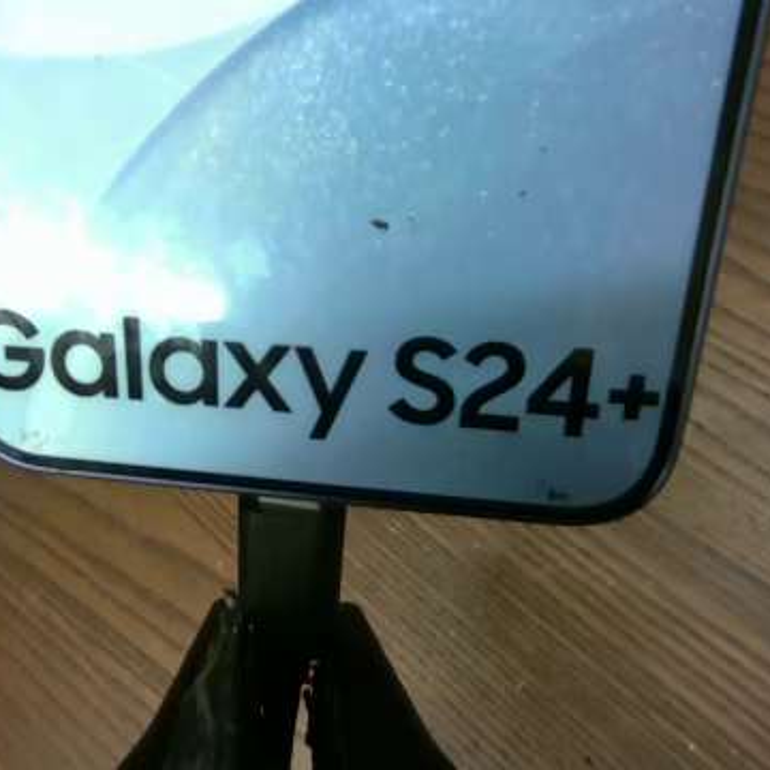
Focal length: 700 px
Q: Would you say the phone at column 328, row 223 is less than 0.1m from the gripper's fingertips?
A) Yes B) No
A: A
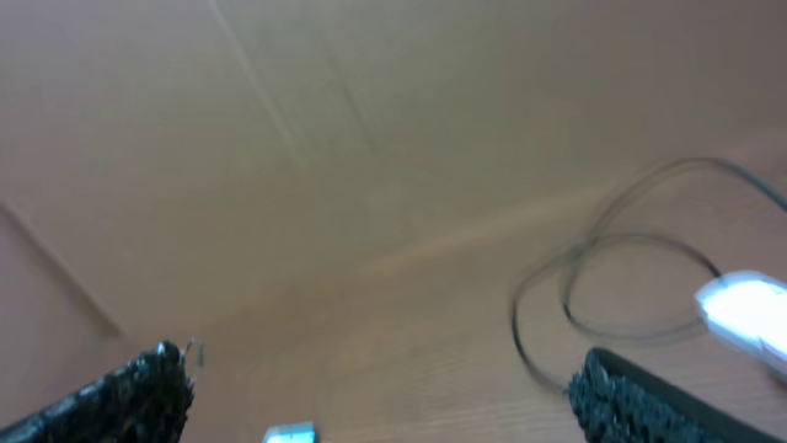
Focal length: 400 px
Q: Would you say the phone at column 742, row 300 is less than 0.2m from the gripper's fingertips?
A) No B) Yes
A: A
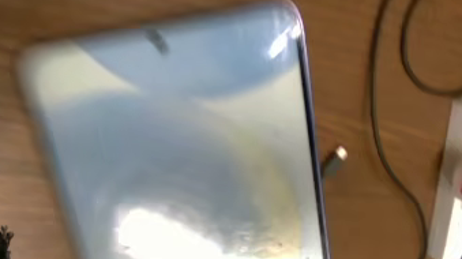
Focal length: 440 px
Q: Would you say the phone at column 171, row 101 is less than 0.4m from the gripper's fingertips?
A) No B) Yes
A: B
